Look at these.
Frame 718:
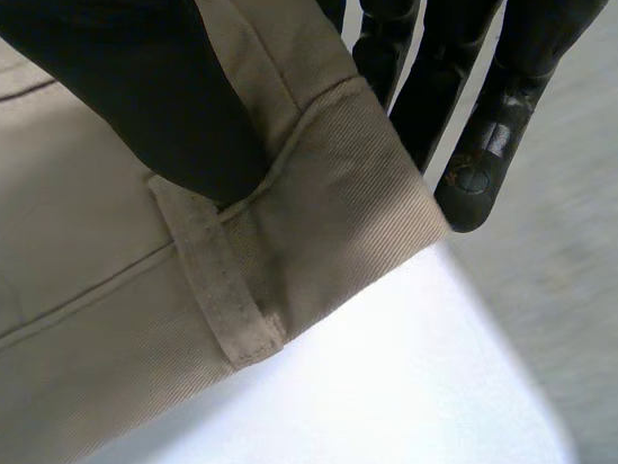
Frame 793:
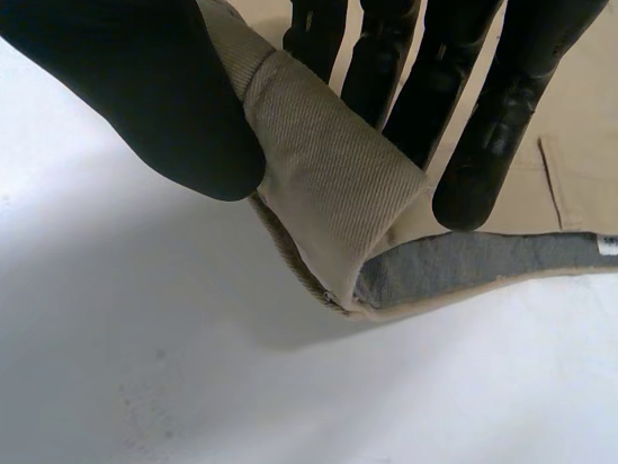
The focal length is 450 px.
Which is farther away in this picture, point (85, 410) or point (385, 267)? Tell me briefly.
I'd go with point (385, 267).
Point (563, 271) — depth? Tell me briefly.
239 millimeters from the camera.
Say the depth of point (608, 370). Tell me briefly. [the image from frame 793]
It's about 233 millimeters away.
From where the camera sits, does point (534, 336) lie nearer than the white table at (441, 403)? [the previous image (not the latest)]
no
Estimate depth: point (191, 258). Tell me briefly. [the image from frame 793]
About 170 millimeters from the camera.
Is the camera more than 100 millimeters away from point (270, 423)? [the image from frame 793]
yes
